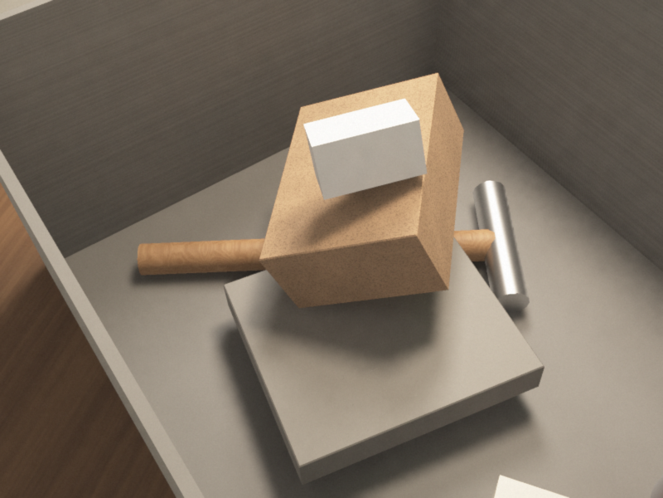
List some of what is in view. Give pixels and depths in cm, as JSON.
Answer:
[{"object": "block", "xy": [366, 148], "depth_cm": 46.2}]

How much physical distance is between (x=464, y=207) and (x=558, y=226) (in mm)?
78

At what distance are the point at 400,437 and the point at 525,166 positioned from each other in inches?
11.47

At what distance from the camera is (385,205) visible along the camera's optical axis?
0.486 meters

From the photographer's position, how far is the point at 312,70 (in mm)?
657

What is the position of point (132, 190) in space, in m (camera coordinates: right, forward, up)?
(-0.160, 0.629, 0.047)

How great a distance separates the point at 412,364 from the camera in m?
0.514

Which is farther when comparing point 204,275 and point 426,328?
point 204,275

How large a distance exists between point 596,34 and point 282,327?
0.300m

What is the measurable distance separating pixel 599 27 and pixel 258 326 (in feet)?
1.029

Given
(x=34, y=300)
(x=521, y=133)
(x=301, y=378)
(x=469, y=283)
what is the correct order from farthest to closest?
(x=521, y=133) > (x=34, y=300) > (x=469, y=283) > (x=301, y=378)

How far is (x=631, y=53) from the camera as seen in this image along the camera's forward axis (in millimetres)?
532

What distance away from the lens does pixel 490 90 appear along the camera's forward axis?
68.9 centimetres

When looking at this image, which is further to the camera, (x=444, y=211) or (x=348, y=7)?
(x=348, y=7)

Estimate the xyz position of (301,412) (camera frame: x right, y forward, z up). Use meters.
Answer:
(-0.019, 0.496, -0.103)

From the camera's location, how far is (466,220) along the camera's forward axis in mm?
647

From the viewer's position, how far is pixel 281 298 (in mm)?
553

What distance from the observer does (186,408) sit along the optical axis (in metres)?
0.551
